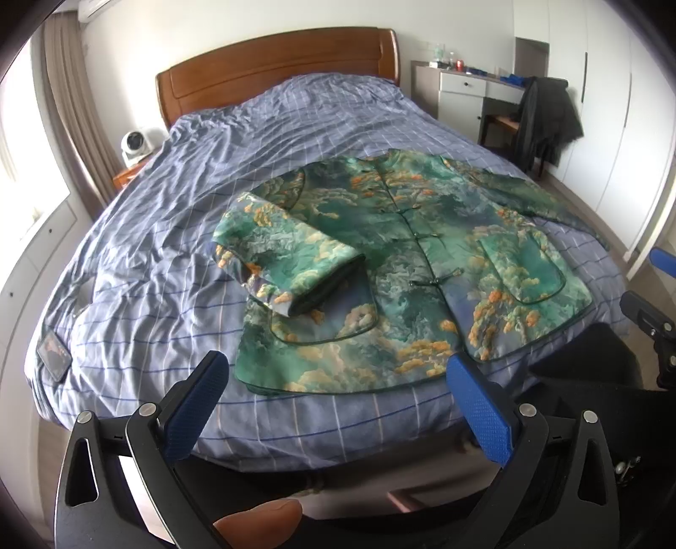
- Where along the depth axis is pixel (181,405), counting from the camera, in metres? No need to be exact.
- 0.07 metres.
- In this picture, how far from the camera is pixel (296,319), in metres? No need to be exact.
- 0.33 metres.
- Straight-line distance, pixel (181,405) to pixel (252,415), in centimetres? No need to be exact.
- 26 centimetres.
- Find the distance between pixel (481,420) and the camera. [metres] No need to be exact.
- 0.07 metres.
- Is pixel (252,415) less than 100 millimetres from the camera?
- No.
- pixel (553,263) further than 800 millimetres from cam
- No.
